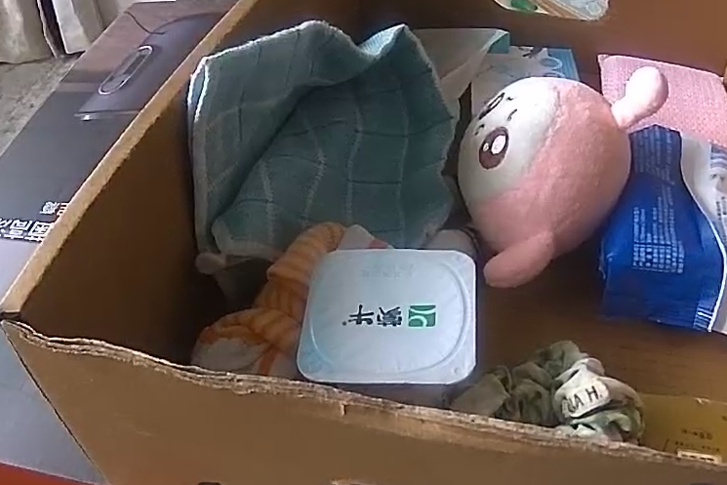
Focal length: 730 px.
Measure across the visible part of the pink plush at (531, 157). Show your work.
Actual size ≈ 8.0 cm
Edges: (469, 128), (618, 198)
Size in pixels = √((618 − 469)² + (198 − 128)²) = 165 px
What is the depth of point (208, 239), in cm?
30.1
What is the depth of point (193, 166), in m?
0.28
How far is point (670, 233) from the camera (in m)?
0.33
